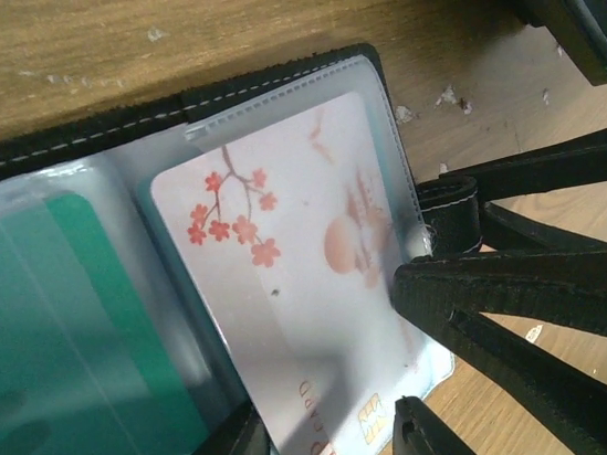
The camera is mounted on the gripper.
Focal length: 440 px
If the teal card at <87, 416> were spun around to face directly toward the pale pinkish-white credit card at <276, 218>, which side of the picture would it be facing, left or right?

right

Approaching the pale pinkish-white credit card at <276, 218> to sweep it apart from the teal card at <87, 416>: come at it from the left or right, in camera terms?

left

